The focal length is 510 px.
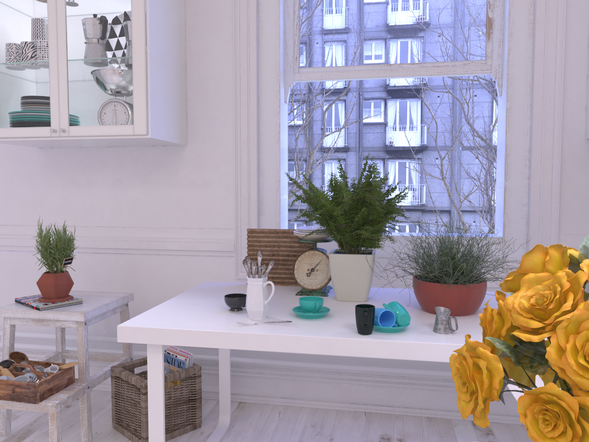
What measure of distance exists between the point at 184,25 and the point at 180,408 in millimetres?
1759

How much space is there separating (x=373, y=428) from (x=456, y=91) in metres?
4.19

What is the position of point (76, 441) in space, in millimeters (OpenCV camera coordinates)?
(-887, 894, 2073)

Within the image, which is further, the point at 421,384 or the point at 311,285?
the point at 421,384

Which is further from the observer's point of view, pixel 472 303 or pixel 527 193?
pixel 527 193

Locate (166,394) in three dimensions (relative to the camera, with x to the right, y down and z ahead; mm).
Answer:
(-520, 705, 2074)

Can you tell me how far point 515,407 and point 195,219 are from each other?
171 cm

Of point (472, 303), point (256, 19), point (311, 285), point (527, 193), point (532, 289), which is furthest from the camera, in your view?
point (256, 19)

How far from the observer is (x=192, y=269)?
8.32ft

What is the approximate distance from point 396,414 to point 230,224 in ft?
3.83

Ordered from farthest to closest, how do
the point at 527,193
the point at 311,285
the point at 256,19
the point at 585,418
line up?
the point at 256,19
the point at 527,193
the point at 311,285
the point at 585,418

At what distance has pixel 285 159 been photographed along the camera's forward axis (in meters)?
2.57

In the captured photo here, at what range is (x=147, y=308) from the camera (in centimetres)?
259

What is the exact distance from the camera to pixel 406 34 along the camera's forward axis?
2.42 m

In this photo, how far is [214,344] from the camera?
146cm

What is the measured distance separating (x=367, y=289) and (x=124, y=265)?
138 cm

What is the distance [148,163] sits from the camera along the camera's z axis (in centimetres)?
254

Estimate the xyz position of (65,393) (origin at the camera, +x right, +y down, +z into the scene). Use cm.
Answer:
(-86, 65, 192)

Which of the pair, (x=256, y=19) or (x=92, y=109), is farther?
(x=256, y=19)

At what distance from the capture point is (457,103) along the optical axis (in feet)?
17.8

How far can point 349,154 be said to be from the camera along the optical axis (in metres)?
5.67

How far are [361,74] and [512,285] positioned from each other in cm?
210

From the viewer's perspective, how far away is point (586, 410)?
1.28 feet
